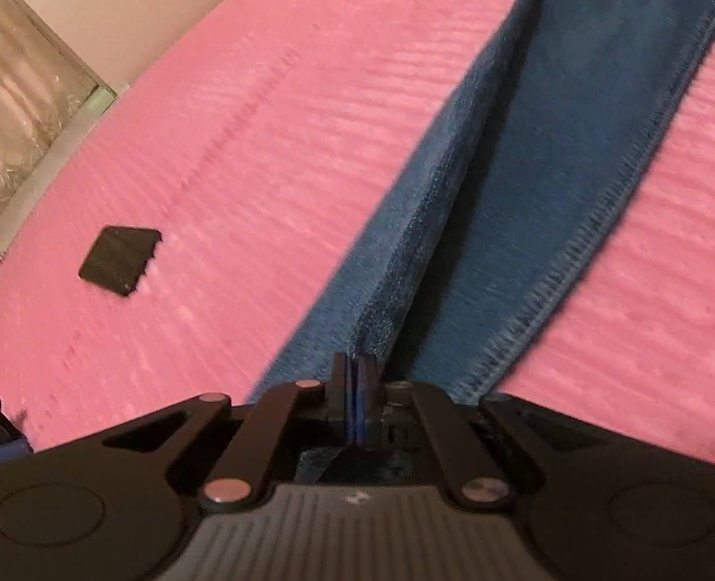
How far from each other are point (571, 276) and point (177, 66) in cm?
86.4

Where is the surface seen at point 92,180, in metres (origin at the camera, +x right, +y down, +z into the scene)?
(-0.465, -0.185, 0.660)

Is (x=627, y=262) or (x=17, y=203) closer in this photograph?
(x=627, y=262)

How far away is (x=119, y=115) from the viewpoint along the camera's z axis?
2.688 ft

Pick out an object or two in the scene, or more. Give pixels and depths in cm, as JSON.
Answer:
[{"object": "jeans", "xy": [571, 130], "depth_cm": 20.0}]

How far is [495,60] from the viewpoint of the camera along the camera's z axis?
0.237 meters

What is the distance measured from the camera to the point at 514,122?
221 millimetres

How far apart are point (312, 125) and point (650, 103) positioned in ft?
0.854

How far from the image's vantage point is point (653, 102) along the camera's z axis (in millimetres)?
187

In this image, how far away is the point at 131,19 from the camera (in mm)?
895

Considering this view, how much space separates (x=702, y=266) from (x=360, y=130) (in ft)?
0.806

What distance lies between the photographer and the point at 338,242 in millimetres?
265

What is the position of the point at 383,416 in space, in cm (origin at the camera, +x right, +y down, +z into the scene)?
(0.6, 3.0, 10.4)

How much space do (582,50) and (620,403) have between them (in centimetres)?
20.9

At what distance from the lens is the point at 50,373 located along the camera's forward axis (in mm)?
405

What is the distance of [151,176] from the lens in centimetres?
49.3

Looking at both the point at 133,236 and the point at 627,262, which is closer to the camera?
the point at 627,262

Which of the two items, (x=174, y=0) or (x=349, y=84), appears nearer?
(x=349, y=84)
